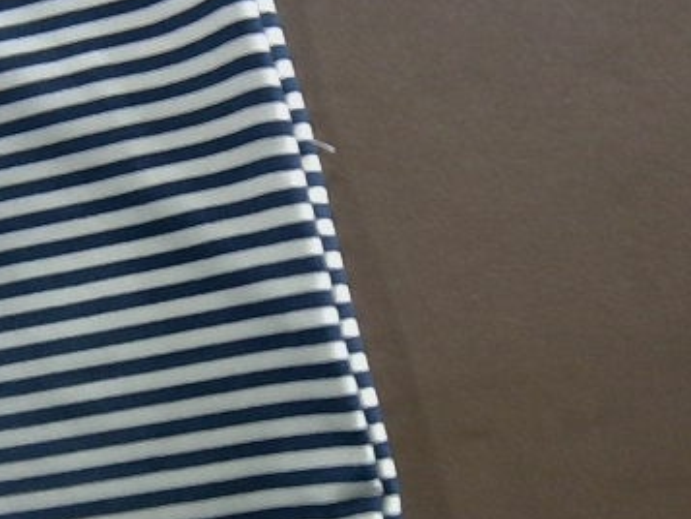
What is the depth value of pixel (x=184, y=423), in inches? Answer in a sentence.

Pixel (x=184, y=423) is at a depth of 6.4 in.

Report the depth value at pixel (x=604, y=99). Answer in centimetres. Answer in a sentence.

From where the picture was taken, pixel (x=604, y=99) is about 16.5 cm away.

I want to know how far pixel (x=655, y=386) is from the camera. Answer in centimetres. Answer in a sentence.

Along the camera's viewing axis, pixel (x=655, y=386) is 15.8 cm out.

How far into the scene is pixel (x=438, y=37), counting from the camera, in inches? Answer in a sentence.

Relative to the camera, pixel (x=438, y=37) sits at a depth of 6.7 in.

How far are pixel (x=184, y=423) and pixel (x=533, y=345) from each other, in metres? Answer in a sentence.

The estimated distance from pixel (x=533, y=345) to pixel (x=184, y=423) is 0.065 m.

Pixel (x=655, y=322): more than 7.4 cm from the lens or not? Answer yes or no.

yes

